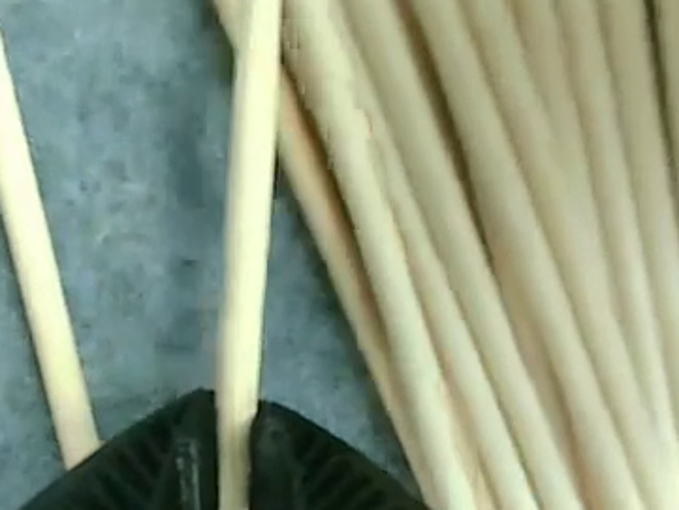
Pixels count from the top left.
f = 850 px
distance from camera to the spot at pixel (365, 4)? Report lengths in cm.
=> 11.6 centimeters.
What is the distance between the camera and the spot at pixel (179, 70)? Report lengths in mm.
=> 119 millimeters.
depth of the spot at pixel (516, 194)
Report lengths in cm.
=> 12.5 centimeters.
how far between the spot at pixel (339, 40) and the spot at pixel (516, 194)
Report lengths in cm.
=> 3.4 centimeters.
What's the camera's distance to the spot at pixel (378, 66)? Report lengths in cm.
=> 11.9 centimeters.
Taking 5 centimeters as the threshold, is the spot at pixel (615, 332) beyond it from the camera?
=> Yep.
